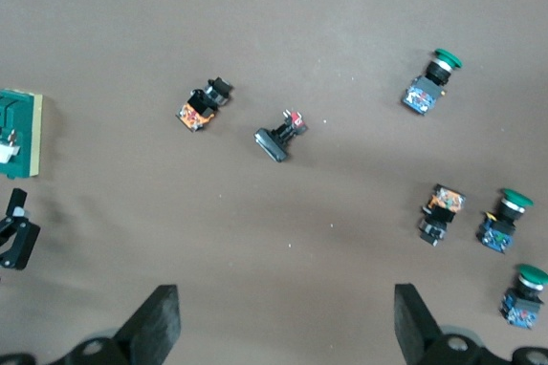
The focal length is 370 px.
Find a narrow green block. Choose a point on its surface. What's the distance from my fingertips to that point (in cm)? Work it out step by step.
Where the fingertips would meet: pixel (284, 298), depth ≈ 16.4 cm
Narrow green block: pixel (20, 107), depth ≈ 49.8 cm
Forward = object depth - fingertip depth = 49.8 - 16.4 = 33.4 cm
Right of the fingertips ≈ -38.0 cm
Down from the fingertips ≈ -13.6 cm
Total distance = sqrt(forward^2 + right^2 + down^2) = sqrt(33.4^2 + (-38.0)^2 + (-13.6)^2) = 52.4 cm
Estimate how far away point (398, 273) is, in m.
0.52
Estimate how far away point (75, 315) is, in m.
0.59
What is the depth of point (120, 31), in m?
0.50
